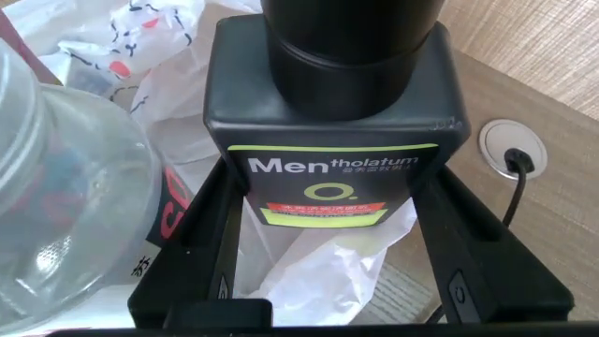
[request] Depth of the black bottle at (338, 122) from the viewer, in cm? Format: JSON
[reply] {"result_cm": 7.1}
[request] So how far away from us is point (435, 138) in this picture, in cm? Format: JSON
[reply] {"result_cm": 7.3}
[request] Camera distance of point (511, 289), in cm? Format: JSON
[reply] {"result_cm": 6.6}
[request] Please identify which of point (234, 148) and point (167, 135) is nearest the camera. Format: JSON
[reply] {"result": "point (234, 148)"}
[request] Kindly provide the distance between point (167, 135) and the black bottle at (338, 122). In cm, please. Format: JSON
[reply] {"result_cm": 19.2}
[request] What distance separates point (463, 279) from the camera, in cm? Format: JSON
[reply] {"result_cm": 7.7}
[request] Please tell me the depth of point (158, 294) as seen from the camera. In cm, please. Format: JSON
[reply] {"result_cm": 6.7}
